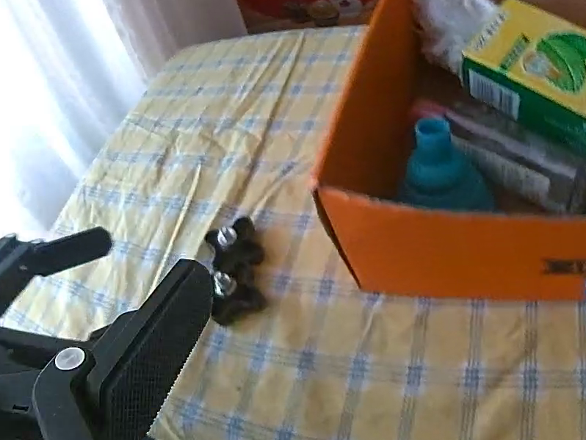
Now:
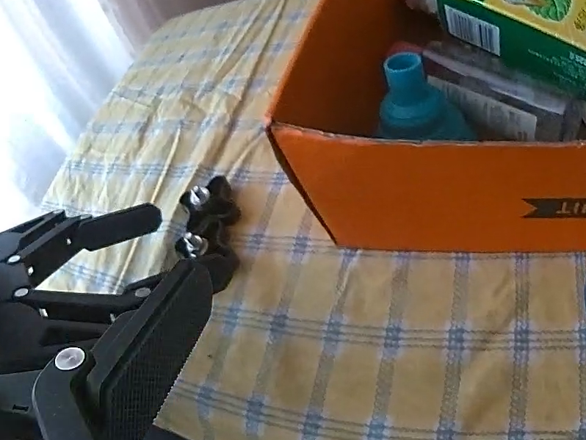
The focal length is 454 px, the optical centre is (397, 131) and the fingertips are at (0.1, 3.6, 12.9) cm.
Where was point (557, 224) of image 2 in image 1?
[568, 279]
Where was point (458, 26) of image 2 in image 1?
[480, 90]
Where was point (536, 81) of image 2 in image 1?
[548, 145]
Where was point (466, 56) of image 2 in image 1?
[485, 117]
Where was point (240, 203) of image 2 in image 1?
[265, 244]
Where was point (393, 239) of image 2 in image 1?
[415, 287]
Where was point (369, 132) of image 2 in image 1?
[399, 190]
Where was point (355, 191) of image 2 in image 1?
[388, 249]
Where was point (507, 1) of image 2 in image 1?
[529, 72]
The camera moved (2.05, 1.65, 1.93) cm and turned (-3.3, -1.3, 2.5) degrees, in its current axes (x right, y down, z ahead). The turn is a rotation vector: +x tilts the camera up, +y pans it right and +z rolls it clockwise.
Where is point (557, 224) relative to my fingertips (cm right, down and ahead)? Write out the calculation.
In image 1: (568, 279)
Lens distortion: too large to triangulate
Estimated depth ≈ 18.2 cm
Right of the camera ≈ 6.8 cm
Down from the camera ≈ 3.9 cm
From the fingertips = (right, down, depth) − fingertips = (6.8, 3.9, 18.2) − (0.1, 3.6, 12.9) = (6.7, 0.3, 5.3) cm
If I closed now, would that point be between the fingertips? no
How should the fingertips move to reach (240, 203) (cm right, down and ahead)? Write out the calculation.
In image 1: (265, 244)
Lens distortion: small
With the camera's turn undone = (265, 244) rotated by (3.3, 1.3, -2.5) degrees = (282, 221)
Parallax in x = 282 − 240 = 42 px
Pixels from centre = 282 − 397 = -115 px
Depth = (focal length × move right − pixels from centre × move ahead) ÷ parallax = (454 × 2.05 − (-115) × 1.93) ÷ 42 = (930.7 − (-221.95)) ÷ 42 = 1152.65 ÷ 42 = 27.4 cm
Right of the camera ≈ -10.0 cm
Down from the camera ≈ 4.5 cm
From the fingertips = (right, down, depth) − fingertips = (-10.0, 4.5, 27.4) − (0.1, 3.6, 12.9) = (-10.1, 0.9, 14.5) cm
If I closed now, would that point be between the fingertips? no
